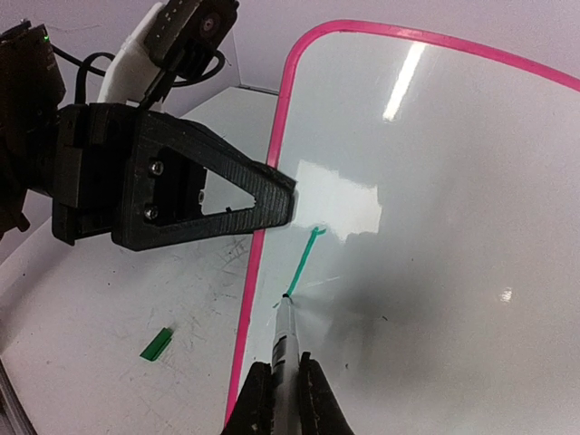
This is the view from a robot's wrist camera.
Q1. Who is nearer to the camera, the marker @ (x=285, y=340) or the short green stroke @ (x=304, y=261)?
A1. the marker

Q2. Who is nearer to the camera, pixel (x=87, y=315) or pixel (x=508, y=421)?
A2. pixel (x=508, y=421)

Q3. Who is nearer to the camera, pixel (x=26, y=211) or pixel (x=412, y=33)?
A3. pixel (x=412, y=33)

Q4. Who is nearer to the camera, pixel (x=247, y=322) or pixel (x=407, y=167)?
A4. pixel (x=407, y=167)

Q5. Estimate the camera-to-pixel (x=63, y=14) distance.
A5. 35.3 centimeters

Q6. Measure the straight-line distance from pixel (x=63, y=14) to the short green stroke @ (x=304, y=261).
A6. 56.1 centimeters

